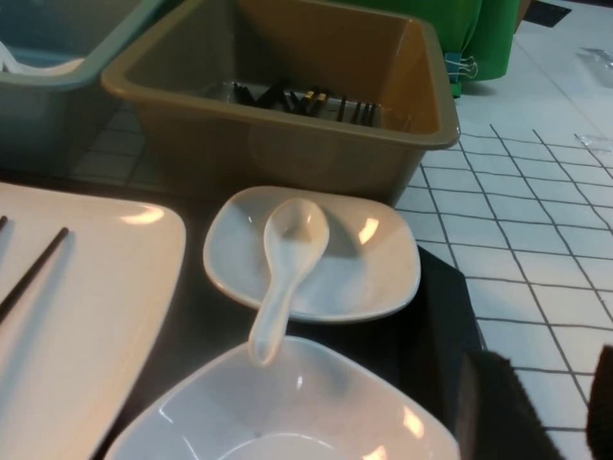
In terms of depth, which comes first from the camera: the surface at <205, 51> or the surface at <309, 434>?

The surface at <309, 434>, by the look of it.

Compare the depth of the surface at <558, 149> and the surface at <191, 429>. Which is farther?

The surface at <558, 149> is farther.

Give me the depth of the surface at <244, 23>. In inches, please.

Maybe 23.3 inches.

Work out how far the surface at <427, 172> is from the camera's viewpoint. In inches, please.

The surface at <427, 172> sits about 20.4 inches away.

